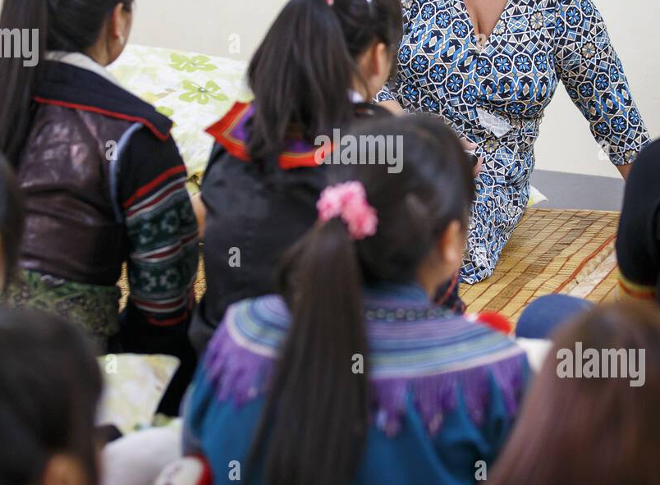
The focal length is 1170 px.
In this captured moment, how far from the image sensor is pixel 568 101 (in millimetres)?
4281

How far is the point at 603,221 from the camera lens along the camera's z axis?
3457 millimetres

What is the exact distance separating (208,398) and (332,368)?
0.69ft

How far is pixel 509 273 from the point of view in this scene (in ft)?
9.61

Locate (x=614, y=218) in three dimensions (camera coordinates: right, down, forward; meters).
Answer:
(0.85, -0.07, 3.49)

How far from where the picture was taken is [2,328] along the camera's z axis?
1.04 meters

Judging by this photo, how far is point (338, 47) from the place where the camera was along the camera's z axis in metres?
1.79

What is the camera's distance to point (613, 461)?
97cm

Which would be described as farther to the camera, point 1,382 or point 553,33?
point 553,33

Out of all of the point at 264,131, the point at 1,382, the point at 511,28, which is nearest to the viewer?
the point at 1,382

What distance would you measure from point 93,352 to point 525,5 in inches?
86.0

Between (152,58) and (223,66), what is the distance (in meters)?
0.23

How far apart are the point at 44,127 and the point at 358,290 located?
0.83m

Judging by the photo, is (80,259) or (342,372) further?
(80,259)

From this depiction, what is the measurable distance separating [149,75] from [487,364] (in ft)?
8.38

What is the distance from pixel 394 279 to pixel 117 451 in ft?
1.39

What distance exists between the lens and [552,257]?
305cm

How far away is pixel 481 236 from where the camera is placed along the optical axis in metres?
2.95

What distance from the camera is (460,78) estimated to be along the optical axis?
303 centimetres

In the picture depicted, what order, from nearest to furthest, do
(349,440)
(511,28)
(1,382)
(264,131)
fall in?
1. (1,382)
2. (349,440)
3. (264,131)
4. (511,28)

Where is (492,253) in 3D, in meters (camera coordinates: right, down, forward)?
(0.42, 0.03, 2.99)

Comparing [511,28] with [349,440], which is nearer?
[349,440]

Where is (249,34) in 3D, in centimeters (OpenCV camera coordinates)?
(-31, -80, 449)
